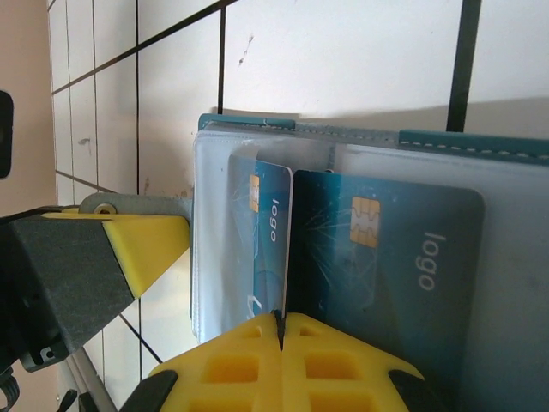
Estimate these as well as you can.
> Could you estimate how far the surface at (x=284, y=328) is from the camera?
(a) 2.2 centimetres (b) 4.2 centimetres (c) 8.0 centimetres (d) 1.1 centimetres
(c)
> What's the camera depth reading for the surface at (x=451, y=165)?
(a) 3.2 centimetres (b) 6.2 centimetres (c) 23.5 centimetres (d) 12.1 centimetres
(b)
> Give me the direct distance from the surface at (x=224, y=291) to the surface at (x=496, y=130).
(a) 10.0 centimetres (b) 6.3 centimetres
(a)
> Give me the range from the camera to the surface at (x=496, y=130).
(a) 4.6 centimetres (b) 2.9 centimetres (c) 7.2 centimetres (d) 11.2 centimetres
(c)
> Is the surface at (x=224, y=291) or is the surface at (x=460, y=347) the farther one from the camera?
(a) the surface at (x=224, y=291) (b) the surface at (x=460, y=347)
(a)
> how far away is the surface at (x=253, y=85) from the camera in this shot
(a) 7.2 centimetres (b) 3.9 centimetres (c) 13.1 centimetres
(c)
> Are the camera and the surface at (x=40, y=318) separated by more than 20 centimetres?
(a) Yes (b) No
(b)
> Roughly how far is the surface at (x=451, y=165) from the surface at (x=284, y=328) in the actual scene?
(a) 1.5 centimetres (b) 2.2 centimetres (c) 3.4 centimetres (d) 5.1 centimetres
(d)
